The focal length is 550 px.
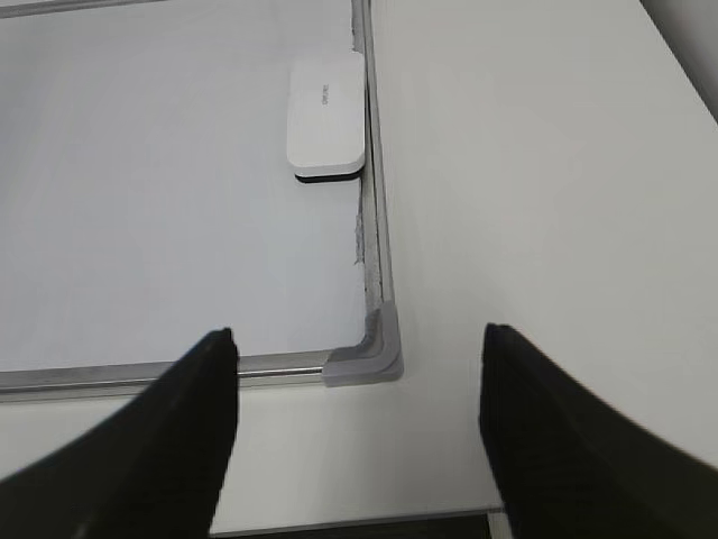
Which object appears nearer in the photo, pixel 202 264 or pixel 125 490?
pixel 125 490

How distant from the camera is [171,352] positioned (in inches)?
13.26

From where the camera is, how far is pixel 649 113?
1.392ft

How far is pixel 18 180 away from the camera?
17.15 inches

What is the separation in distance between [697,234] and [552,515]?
33.8 cm

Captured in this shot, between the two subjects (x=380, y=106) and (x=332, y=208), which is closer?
(x=332, y=208)

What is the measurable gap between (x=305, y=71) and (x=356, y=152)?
0.404ft

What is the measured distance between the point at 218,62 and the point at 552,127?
0.299 m

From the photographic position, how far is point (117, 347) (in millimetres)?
342

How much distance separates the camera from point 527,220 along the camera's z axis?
37.7 centimetres

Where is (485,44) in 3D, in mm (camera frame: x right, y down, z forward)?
(110, -182, 492)

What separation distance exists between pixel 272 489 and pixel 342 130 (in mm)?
252

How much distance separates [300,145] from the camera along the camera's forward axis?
1.359ft

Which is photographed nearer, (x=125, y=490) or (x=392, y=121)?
(x=125, y=490)

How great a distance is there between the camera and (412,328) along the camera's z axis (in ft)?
1.106

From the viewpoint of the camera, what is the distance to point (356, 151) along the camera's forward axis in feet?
1.306

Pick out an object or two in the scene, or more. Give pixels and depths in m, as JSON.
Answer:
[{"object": "white rounded-rectangular plastic eraser", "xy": [327, 116], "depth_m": 0.435}]

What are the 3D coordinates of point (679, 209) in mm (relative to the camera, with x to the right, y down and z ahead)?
(212, -27, 371)
